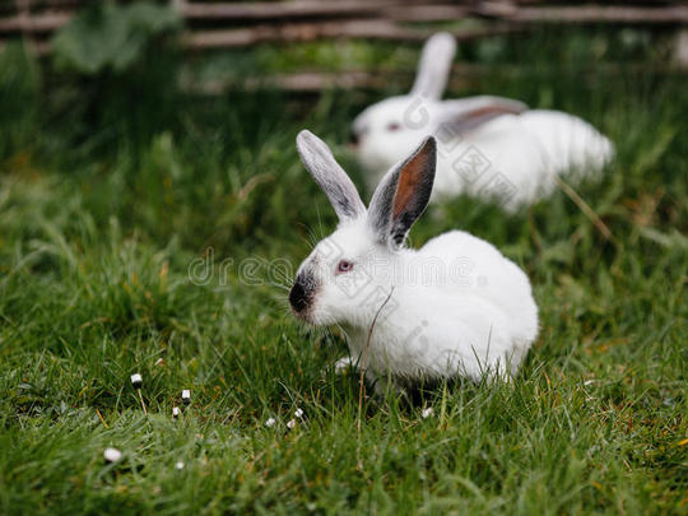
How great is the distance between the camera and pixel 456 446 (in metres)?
2.28

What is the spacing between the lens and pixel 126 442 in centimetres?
225

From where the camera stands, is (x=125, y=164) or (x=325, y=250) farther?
(x=125, y=164)

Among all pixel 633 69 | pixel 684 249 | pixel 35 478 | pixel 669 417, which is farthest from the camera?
pixel 633 69

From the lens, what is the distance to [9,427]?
2392mm

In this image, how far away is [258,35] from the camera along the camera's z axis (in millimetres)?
5260

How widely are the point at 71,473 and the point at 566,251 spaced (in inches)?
109

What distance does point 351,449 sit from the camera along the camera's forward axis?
2.22m

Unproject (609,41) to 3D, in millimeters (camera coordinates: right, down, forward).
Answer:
(2007, -1637, 5238)

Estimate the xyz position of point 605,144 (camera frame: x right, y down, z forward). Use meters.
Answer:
(1.66, -0.72, 4.40)

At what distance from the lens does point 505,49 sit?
5.34 m

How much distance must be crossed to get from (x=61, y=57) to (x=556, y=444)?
159 inches

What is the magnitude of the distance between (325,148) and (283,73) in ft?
8.99

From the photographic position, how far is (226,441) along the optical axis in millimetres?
2309

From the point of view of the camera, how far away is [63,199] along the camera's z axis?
4.07 m

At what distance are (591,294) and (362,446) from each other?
189 cm

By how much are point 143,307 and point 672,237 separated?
2.86 metres

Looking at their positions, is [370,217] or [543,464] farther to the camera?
[370,217]

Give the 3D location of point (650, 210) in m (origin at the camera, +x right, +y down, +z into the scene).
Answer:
(1.80, -0.28, 4.08)

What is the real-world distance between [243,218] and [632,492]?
2.52 m

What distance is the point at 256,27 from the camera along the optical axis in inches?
208

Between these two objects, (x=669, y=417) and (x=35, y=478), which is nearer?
(x=35, y=478)

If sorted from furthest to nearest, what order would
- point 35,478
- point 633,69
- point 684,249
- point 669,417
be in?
point 633,69 → point 684,249 → point 669,417 → point 35,478
